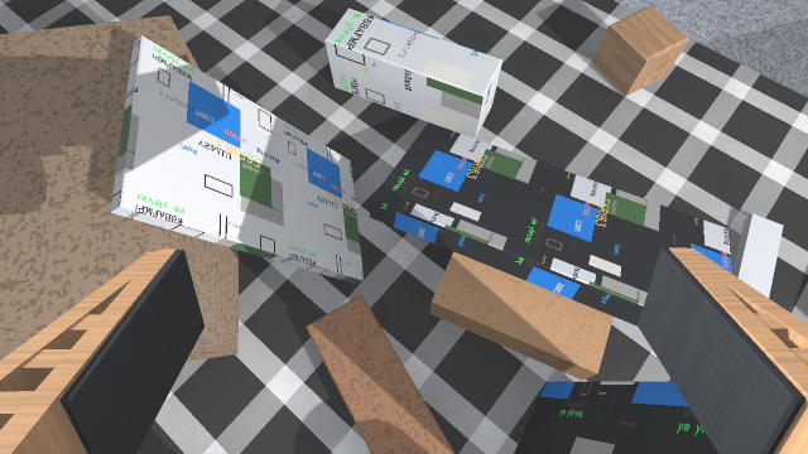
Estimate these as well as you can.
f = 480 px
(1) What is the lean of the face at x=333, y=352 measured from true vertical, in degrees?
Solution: 90 degrees
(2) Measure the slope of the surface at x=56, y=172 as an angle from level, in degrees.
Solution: 0 degrees
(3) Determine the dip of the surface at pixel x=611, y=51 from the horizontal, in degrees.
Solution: 90 degrees
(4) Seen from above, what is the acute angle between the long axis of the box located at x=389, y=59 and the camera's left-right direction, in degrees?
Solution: 26 degrees
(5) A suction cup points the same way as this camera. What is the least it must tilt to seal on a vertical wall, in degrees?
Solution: 65 degrees
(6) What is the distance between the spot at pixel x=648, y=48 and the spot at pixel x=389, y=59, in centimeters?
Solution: 14cm
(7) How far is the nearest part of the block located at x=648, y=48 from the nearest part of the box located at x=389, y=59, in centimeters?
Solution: 7cm
